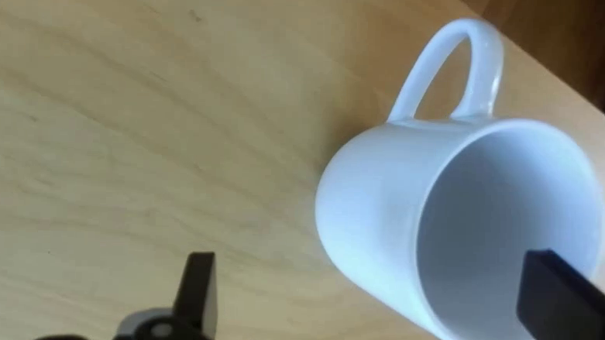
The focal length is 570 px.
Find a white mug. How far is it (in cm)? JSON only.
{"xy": [458, 191], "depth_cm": 26.9}
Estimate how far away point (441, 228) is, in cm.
27.6
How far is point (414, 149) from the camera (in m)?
0.212
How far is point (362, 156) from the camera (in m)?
0.242
